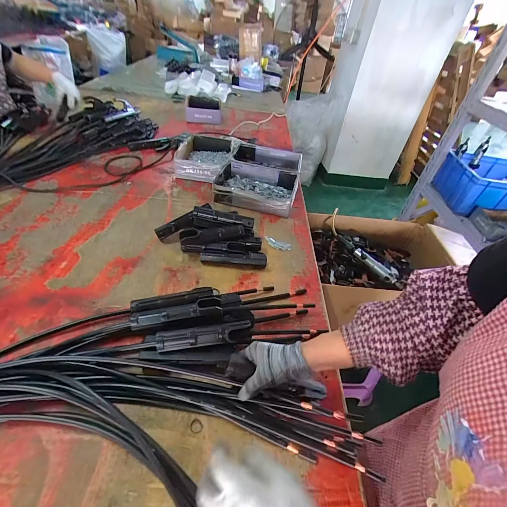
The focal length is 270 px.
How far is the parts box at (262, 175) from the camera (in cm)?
94.4
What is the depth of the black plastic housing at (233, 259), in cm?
64.0
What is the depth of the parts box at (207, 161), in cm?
99.7
